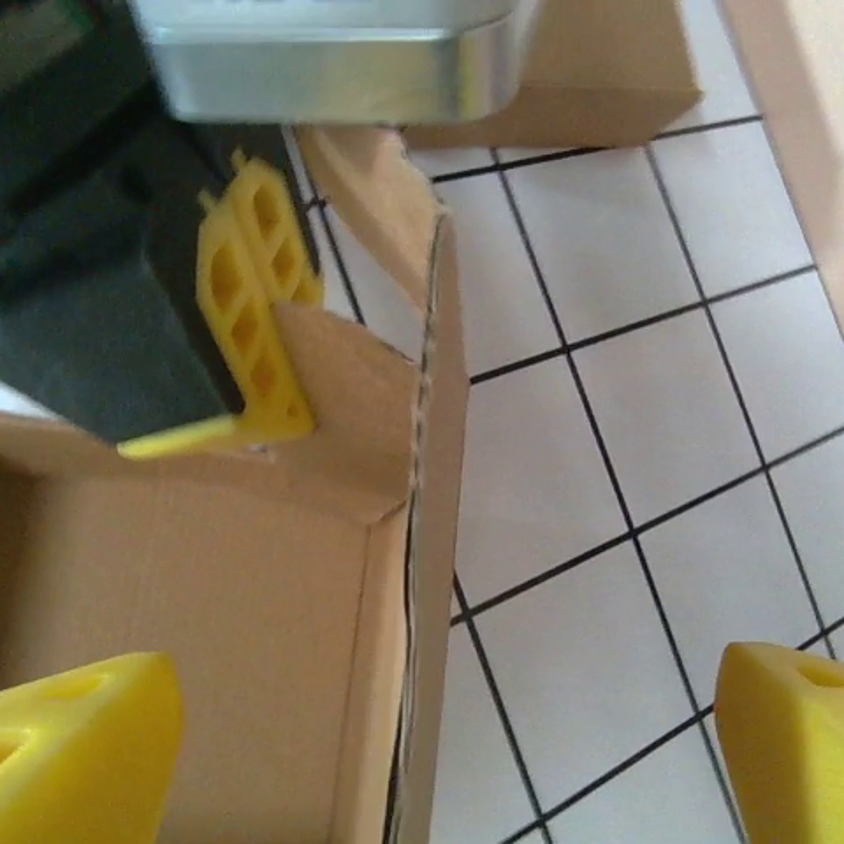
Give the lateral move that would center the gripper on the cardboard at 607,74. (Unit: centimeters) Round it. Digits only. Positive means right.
8
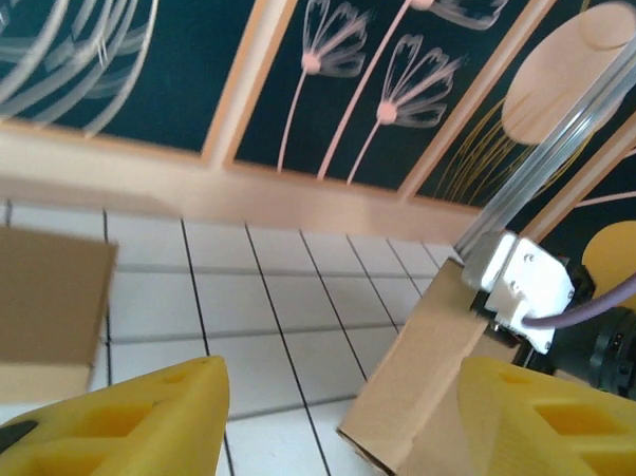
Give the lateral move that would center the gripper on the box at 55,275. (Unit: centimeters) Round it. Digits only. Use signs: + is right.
-27
